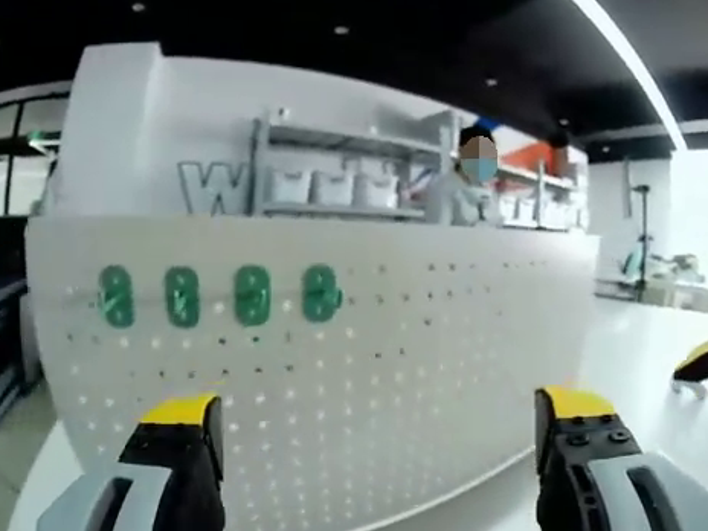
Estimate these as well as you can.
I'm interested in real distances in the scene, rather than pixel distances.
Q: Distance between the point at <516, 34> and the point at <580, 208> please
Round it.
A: 10 ft
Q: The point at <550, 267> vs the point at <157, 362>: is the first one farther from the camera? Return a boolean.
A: true
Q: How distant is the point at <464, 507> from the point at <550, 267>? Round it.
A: 1 ft
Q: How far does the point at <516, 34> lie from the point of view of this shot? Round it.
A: 6 ft
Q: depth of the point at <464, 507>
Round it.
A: 1 ft
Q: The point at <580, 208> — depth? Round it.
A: 13 ft
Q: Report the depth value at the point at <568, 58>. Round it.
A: 7 ft
